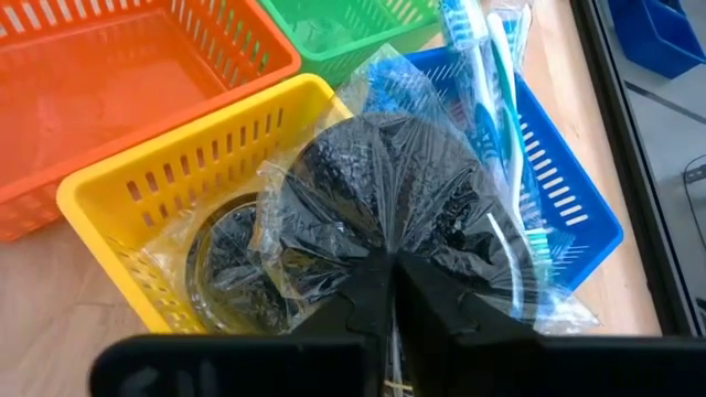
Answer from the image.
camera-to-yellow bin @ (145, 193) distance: 142 millimeters.
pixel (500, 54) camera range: 204 millimeters.
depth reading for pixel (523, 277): 114 millimeters.
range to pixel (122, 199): 134 millimeters.
